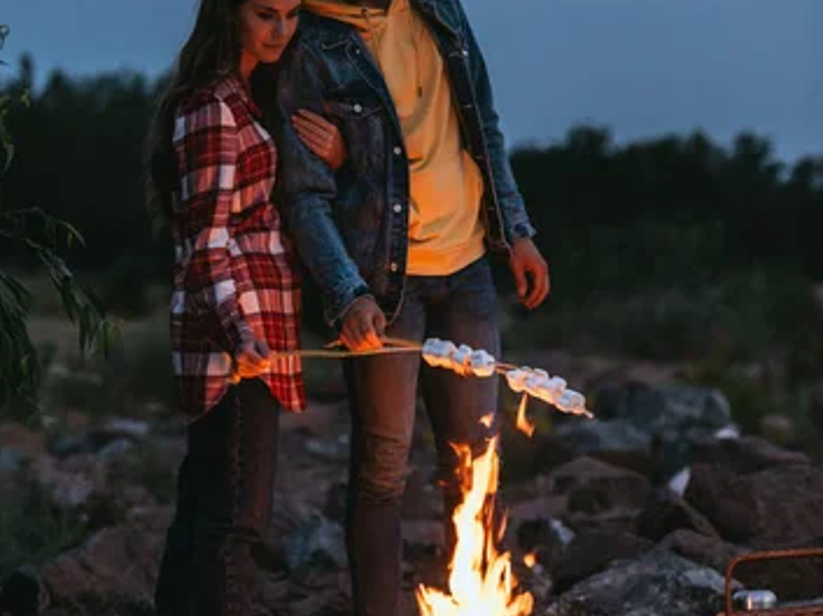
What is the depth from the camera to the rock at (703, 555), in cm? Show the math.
Edges: (664, 536), (728, 565)
True span across the line of sight ≈ 22.2 cm
Apparent span = √((728 - 664)² + (565 - 536)²) = 70 px
Focal length ≈ 2210 px
Depth = focal length · true span / apparent span = 2210 · 22.2 / 70 = 700.9 cm
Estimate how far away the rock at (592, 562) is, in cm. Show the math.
Edges: (551, 591), (648, 542)
True span across the line of sight ≈ 34.5 cm
Apparent span = √((648 - 551)² + (591 - 542)²) = 109 px
Depth = focal length · true span / apparent span = 2210 · 34.5 / 109 = 699.5 cm
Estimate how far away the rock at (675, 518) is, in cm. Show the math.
Edges: (636, 532), (709, 522)
True span across the line of sight ≈ 25.1 cm
Apparent span = √((709 - 636)² + (532 - 522)²) = 74 px
Depth = focal length · true span / apparent span = 2210 · 25.1 / 74 = 749.6 cm
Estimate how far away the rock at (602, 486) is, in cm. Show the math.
Edges: (553, 490), (647, 478)
True span across the line of sight ≈ 37.3 cm
Apparent span = √((647 - 553)² + (490 - 478)²) = 95 px
Depth = focal length · true span / apparent span = 2210 · 37.3 / 95 = 867.7 cm
